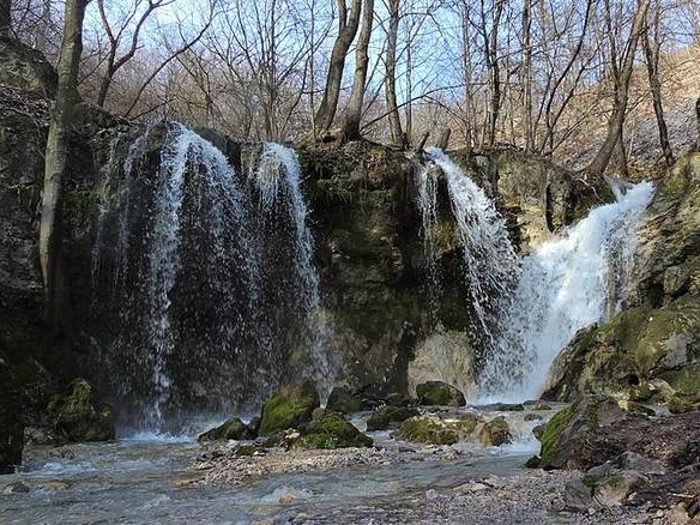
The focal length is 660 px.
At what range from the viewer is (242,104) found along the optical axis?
2918 cm

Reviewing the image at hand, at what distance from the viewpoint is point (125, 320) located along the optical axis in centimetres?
1229

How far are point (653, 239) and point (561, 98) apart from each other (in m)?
17.4

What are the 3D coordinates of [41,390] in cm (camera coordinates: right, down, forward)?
(-463, 192, 1007)

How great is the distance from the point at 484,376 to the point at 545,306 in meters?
2.15

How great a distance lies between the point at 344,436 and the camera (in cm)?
771

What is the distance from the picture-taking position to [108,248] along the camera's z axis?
12.5m

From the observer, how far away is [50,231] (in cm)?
1084

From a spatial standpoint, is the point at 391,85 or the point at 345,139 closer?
the point at 345,139

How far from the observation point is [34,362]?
1050 cm

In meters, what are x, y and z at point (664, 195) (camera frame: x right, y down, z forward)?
(7.00, -1.48, 14.57)

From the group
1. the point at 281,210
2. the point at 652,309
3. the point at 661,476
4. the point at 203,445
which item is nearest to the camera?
the point at 661,476

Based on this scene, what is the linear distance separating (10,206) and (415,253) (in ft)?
27.0

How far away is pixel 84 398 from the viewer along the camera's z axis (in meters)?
9.92

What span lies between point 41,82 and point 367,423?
956 cm

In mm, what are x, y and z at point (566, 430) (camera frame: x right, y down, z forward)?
(1936, 1506, 5882)

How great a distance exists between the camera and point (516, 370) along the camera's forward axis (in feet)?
46.6

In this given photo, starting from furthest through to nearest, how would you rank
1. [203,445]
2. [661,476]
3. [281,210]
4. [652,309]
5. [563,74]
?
[563,74] → [281,210] → [652,309] → [203,445] → [661,476]

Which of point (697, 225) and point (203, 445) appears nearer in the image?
point (203, 445)

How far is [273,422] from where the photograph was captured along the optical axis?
937 cm

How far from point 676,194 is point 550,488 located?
11712 mm

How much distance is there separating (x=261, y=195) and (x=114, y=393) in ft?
16.1
